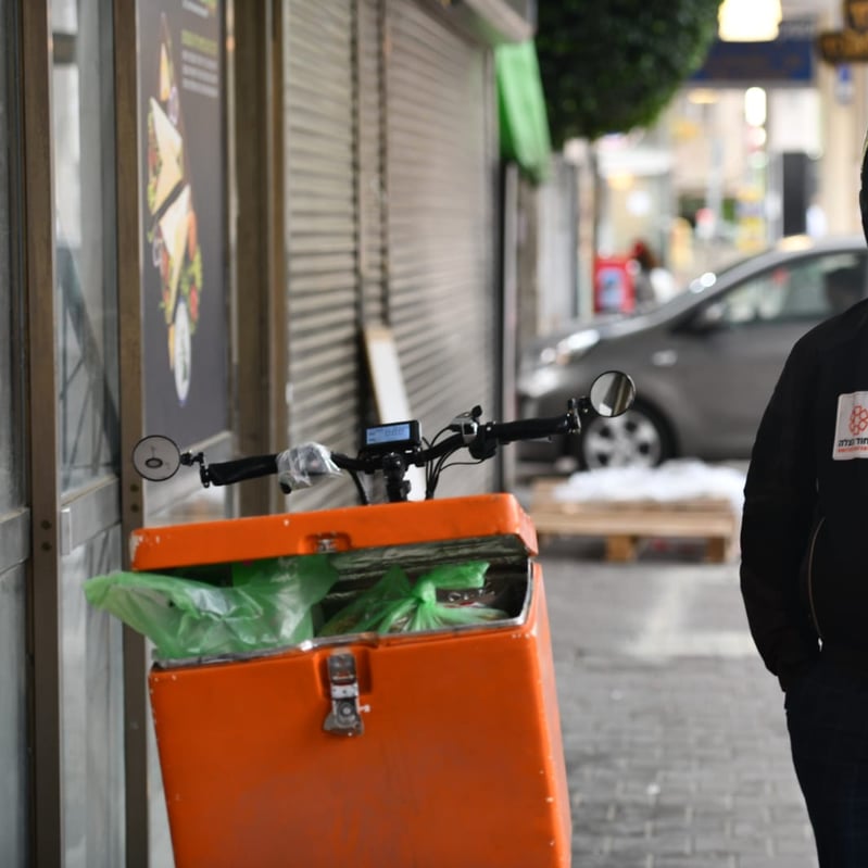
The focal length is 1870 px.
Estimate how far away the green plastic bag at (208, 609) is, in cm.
264.5
